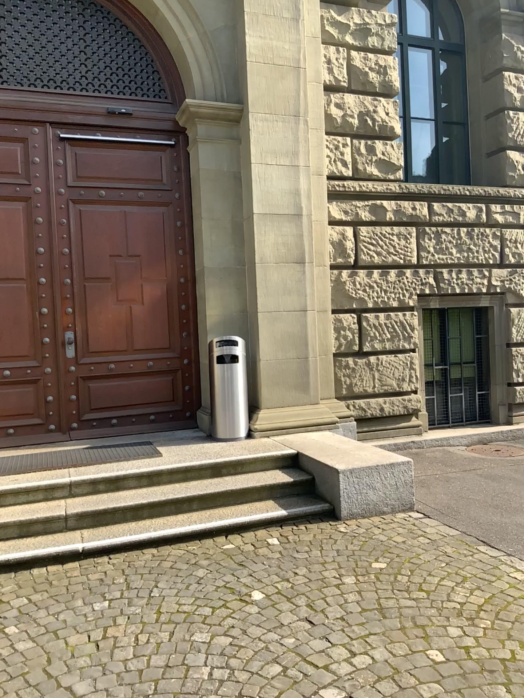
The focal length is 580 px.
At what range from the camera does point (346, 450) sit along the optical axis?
4.97m

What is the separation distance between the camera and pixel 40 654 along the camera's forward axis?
2.81 meters

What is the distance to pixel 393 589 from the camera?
331cm

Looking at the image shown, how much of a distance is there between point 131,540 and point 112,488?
0.76 metres

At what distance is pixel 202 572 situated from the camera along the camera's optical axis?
3631 millimetres

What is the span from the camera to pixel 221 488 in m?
4.80

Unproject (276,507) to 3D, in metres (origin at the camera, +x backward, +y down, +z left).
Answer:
(-4.59, 1.31, -0.12)

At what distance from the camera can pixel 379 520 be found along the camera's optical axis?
4492 mm

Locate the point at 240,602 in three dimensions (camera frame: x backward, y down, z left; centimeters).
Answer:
(-323, 145, 11)

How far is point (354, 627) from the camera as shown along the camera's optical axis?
2928mm

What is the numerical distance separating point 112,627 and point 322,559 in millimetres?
1385

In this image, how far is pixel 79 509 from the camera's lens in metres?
4.42

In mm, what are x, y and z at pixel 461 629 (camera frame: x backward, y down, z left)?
(-2848, 1410, -978)

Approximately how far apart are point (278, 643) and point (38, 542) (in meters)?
1.99

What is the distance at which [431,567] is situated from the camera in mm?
3580
